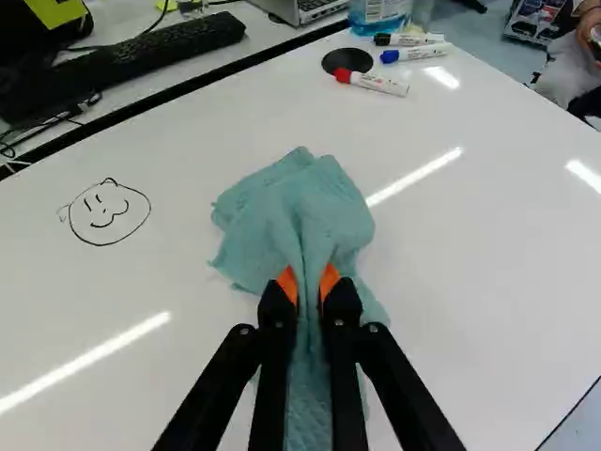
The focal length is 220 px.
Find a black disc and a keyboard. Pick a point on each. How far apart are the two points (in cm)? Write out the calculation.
Black disc: at (355, 60), depth ≈ 39.2 cm
Keyboard: at (88, 79), depth ≈ 37.4 cm
Gap in the image plane ≈ 46.6 cm
Depth gap = 39.2 - 37.4 = 1.8 cm
Total distance = √(gap in the image plane² + depth gap²) = √(46.6² + 1.8²) = 46.6 cm
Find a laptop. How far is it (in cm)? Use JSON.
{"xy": [297, 13], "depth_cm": 41.4}
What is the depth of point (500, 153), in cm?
28.7
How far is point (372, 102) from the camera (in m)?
0.343
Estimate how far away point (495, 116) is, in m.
0.315
